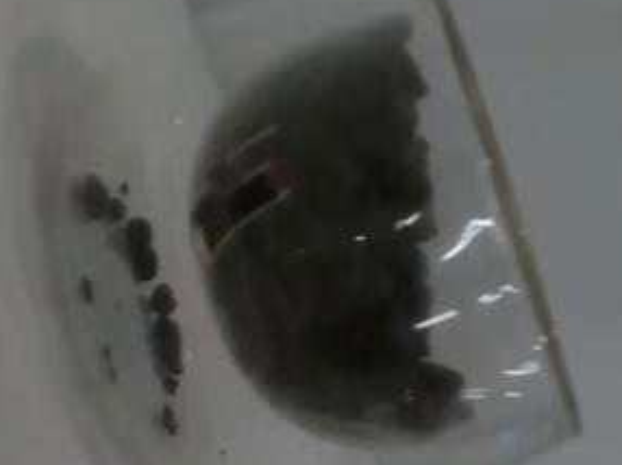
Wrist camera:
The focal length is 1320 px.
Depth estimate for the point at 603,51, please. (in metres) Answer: approximately 0.515 metres
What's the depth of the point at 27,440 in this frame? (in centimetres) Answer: approximately 18.4 centimetres
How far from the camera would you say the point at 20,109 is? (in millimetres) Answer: approximately 231 millimetres
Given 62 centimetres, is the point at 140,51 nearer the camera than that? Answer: yes
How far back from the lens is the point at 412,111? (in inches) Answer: approximately 7.9 inches
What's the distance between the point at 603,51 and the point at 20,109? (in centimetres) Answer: approximately 33.0 centimetres
